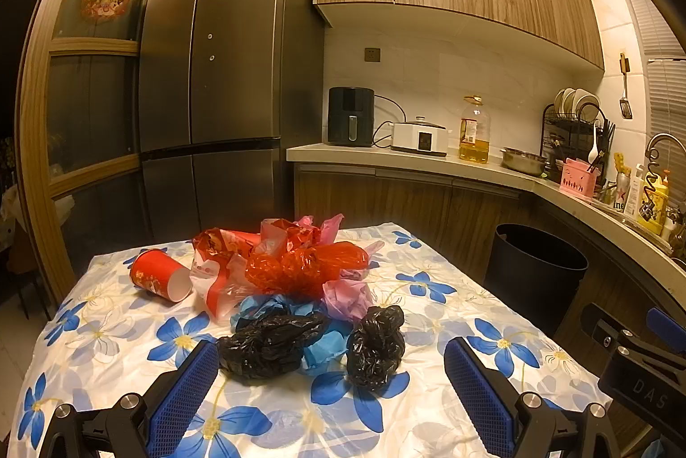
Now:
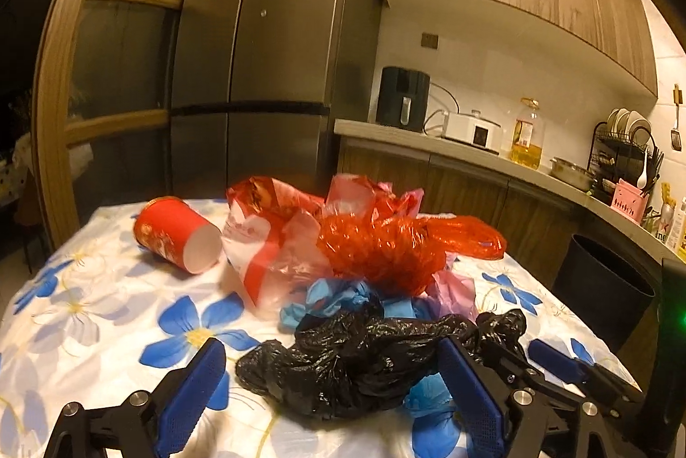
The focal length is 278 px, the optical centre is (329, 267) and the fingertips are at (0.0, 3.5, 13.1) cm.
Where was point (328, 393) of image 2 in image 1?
[250, 361]
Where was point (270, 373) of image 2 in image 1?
[220, 353]
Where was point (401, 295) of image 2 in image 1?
[306, 301]
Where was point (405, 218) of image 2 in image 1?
[302, 248]
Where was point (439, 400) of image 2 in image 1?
[322, 365]
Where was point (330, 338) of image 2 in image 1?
[251, 330]
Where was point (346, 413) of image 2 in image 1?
[262, 373]
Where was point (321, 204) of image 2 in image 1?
[256, 243]
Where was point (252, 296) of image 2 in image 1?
[212, 312]
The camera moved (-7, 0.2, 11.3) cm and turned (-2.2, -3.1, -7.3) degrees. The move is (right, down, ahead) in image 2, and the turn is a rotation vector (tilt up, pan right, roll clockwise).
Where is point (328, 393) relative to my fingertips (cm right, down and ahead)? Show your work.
In image 1: (250, 361)
Lens distortion: too large to triangulate
Estimated depth ~ 13.0 cm
Right of the camera ~ -0.1 cm
Down from the camera ~ 6.4 cm
Offset = (right, down, depth) - fingertips = (-0.1, 6.4, 13.0) - (0.0, 3.5, 13.1) = (-0.1, 2.9, -0.1) cm
Would the fingertips close on that exact spot? no
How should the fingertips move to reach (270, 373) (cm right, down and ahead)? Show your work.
In image 1: (220, 353)
Lens distortion: small
Corrected for the turn = (220, 353) rotated by (2.2, 3.1, 7.3) degrees = (229, 327)
Disparity in y = 327 - 373 = -46 px
Pixels from centre = 327 - 267 = 60 px
Depth = (focal length * move down - pixels from centre * move ahead) / disparity = (278 * 0.2 - 60 * 11.3) / (-46) = (55.6 - 678) / (-46) = -622.4 / (-46) = 13.5 cm
Right of the camera ~ -3.1 cm
Down from the camera ~ 5.6 cm
Offset = (right, down, depth) - fingertips = (-3.1, 5.6, 13.5) - (0.0, 3.5, 13.1) = (-3.1, 2.1, 0.4) cm
Would the fingertips close on that exact spot? no
